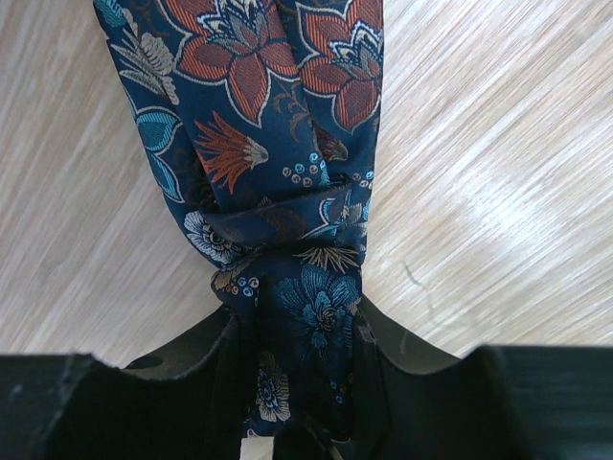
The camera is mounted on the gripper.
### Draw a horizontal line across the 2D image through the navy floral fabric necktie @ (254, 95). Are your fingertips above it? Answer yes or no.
no

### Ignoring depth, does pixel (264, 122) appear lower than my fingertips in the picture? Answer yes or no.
no

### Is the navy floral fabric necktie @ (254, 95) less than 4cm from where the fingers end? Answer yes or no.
no

